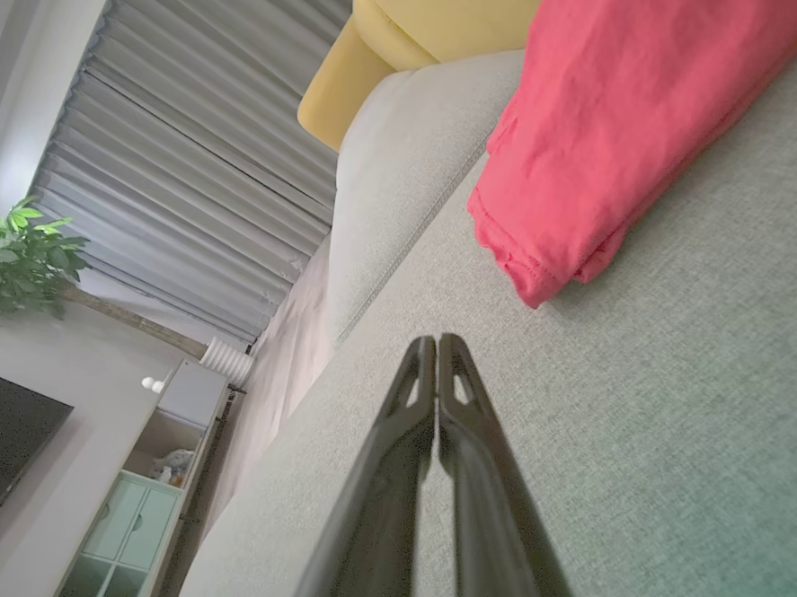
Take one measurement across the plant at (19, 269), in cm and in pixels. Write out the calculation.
Physical size ≈ 68.3 cm
Edges: (11, 207), (26, 312)
Apparent size = √((26 - 11)² + (312 - 207)²) = 106 px
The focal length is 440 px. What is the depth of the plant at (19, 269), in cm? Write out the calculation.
Depth = focal length × physical size / apparent size = 440 × 68.3 / 106 = 283.5 cm
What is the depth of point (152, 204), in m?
3.481
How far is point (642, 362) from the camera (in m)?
0.161
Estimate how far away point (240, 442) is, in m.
2.536
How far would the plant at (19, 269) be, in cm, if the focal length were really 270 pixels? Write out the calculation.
Depth = focal length × physical size / apparent size = 270 × 68.3 / 106 = 174.0 cm
